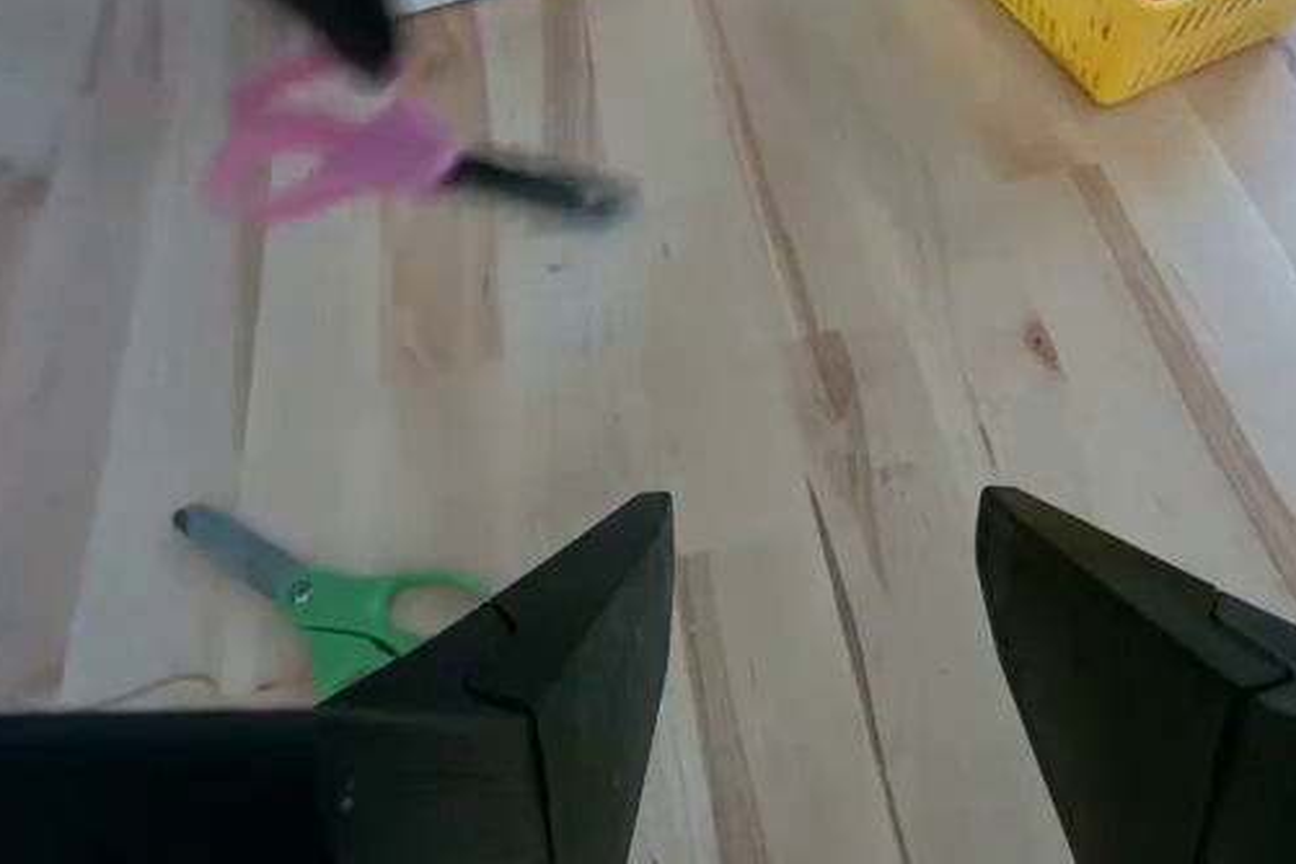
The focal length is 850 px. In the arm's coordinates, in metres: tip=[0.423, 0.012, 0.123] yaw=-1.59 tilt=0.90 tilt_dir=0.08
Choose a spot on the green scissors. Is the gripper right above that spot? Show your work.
Green scissors: pixel (334, 604)
Spot straight below the gripper: (862, 714)
Offset right in the image ≈ -0.148 m
Offset up in the image ≈ 0.029 m
Image right, in the arm's axes = (cos(yaw), sin(yaw)) = (cos(-1.59), sin(-1.59)) = (-0.019, -1.000)
Image up, in the arm's axes = (-sin(yaw), cos(yaw)) = (1.000, -0.019)
Move = offset right × image right + offset up × image up = -0.148 × (-0.019, -1.000) + 0.029 × (1.000, -0.019) = (0.032, 0.147) m
Goal = tip + move = (0.423, 0.012) + (0.032, 0.147) = (0.455, 0.159) m
Length of the move = √(0.032² + 0.147²) = 0.150 m
Lined up (within 0.02 m)? 0.150 ≥ 0.02, so no
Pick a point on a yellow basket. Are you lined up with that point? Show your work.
Yellow basket: pixel (1126, 37)
Spot straight below the gripper: (862, 714)
Offset right in the image ≈ 0.101 m
Offset up in the image ≈ 0.208 m
Image right, in the arm's axes = (cos(yaw), sin(yaw)) = (cos(-1.59), sin(-1.59)) = (-0.019, -1.000)
Image up, in the arm's axes = (-sin(yaw), cos(yaw)) = (1.000, -0.019)
Move = offset right × image right + offset up × image up = 0.101 × (-0.019, -1.000) + 0.208 × (1.000, -0.019) = (0.206, -0.105) m
Goal = tip + move = (0.423, 0.012) + (0.206, -0.105) = (0.629, -0.093) m
Length of the move = √(0.206² + (-0.105)²) = 0.231 m
Lined up (within 0.02 m)? 0.231 ≥ 0.02, so no
